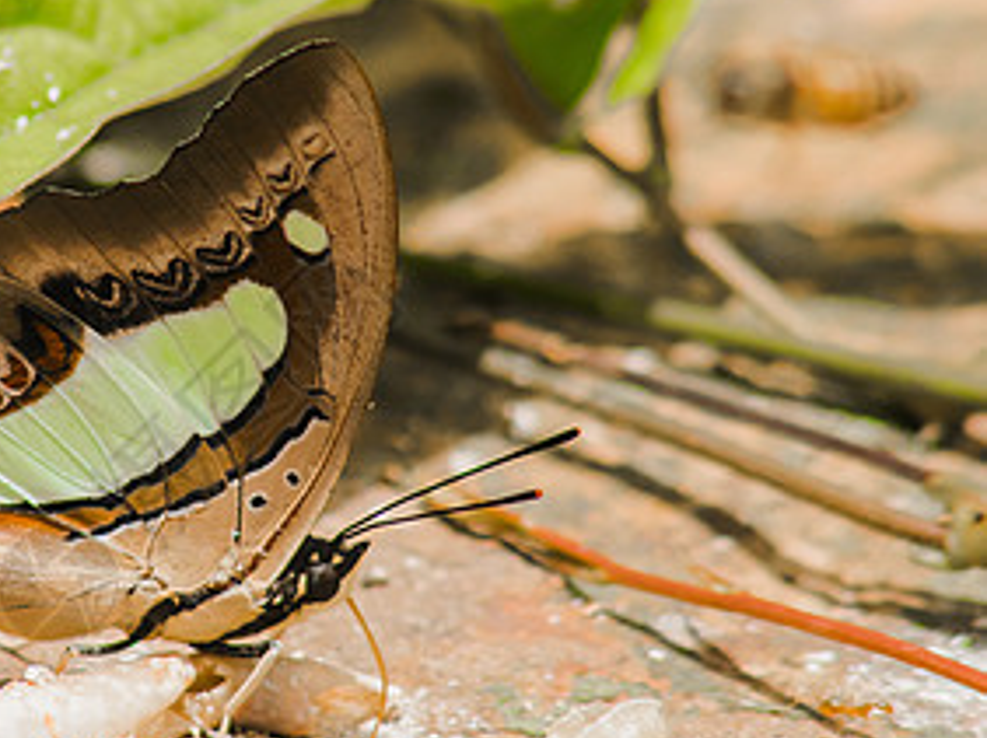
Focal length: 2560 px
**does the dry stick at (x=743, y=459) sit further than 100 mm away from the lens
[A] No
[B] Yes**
[B]

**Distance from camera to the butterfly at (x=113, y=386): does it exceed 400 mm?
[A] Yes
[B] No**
[B]

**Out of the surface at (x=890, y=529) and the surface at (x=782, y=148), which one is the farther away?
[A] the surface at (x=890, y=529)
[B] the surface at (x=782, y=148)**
[B]

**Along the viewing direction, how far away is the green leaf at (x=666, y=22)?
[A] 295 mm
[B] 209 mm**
[B]

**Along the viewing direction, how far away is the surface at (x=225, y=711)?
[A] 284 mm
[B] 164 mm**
[B]

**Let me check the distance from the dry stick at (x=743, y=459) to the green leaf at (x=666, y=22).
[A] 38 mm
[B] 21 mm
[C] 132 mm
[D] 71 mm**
[A]

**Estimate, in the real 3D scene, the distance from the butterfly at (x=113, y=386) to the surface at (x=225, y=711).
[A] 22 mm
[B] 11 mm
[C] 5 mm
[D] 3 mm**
[A]

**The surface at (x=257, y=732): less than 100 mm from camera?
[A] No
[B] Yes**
[A]

